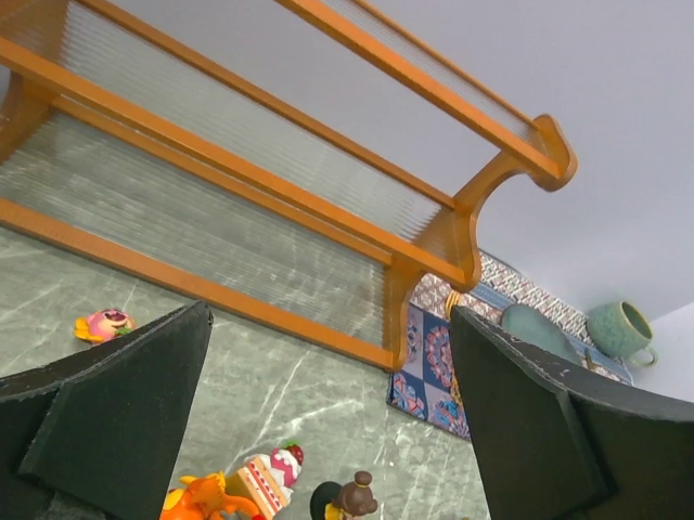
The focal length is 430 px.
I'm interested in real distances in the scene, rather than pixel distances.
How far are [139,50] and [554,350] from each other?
77.2 centimetres

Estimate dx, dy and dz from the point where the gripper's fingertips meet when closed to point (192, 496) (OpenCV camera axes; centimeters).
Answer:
(-10.9, 15.8, 16.6)

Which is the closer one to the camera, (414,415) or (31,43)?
(31,43)

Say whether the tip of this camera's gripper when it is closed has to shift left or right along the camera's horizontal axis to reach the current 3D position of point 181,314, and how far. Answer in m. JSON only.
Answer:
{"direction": "left", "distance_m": 0.043}

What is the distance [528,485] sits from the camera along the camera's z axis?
0.084 metres

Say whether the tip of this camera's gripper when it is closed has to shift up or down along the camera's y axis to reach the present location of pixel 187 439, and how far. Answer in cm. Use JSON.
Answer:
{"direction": "down", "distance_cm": 14.0}

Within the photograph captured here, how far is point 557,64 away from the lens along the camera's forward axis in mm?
587

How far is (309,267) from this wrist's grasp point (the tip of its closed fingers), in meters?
0.423

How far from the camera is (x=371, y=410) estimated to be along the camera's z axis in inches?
19.49

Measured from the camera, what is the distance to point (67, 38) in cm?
42.7

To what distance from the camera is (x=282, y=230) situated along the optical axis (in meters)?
0.582

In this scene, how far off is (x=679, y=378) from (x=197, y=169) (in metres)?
0.963

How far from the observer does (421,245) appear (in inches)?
20.17

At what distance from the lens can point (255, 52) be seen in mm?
620

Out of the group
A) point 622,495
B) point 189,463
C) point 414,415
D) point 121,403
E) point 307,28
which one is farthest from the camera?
point 307,28

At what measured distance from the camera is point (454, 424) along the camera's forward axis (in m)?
0.539

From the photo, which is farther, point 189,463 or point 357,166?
point 357,166

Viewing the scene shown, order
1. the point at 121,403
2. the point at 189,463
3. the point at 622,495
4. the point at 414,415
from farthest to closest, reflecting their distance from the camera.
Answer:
the point at 414,415 → the point at 189,463 → the point at 121,403 → the point at 622,495

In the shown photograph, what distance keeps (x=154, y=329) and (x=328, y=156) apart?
420mm

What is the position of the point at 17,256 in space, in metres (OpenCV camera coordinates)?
(-0.302, -0.006, 0.386)

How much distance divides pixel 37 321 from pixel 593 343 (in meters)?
0.939

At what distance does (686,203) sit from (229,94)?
0.761 metres

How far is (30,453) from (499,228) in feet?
2.741

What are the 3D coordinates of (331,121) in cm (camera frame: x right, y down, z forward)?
(-2.3, -23.2, 69.7)

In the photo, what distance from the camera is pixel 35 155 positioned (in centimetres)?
45.0

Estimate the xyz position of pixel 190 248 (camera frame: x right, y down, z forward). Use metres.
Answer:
(-0.179, -0.016, 0.488)

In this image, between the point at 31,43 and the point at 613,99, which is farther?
the point at 613,99
